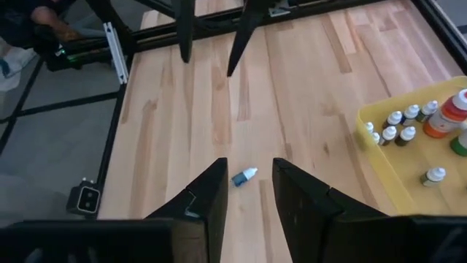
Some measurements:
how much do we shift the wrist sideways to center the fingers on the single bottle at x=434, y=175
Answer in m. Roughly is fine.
Best guess: 0.28 metres right.
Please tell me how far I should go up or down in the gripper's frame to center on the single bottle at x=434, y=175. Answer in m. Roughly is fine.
Move 0.13 metres down.
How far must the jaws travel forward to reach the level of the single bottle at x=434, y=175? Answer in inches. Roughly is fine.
Roughly 8 inches.
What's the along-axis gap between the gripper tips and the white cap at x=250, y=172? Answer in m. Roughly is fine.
I'd say 0.27 metres.
